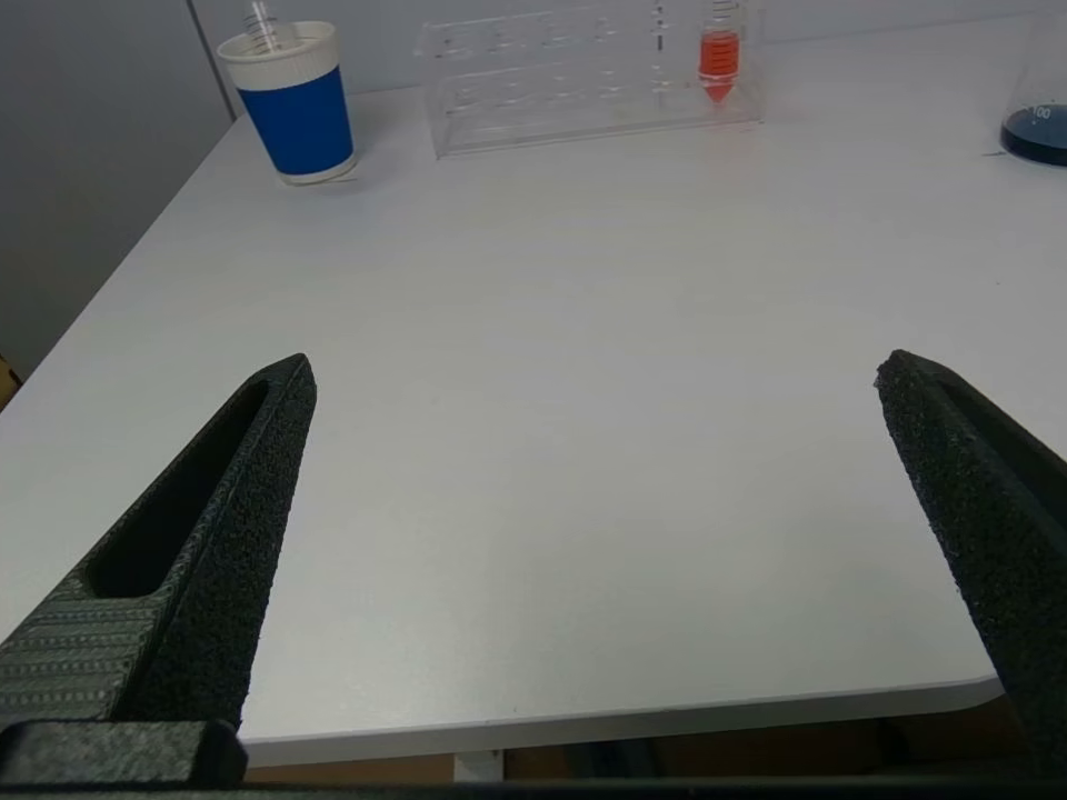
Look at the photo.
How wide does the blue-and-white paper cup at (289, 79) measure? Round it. approximately 0.07 metres
